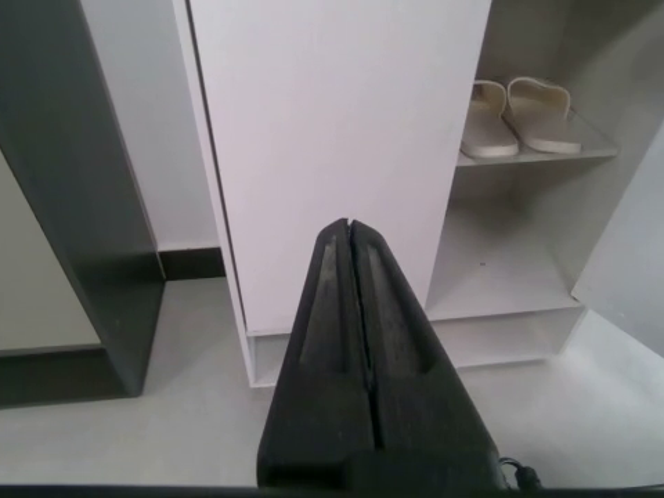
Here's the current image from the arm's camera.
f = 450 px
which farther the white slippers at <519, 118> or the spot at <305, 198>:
the white slippers at <519, 118>
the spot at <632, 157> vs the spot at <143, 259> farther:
the spot at <143, 259>
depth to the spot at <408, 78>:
40.5 centimeters
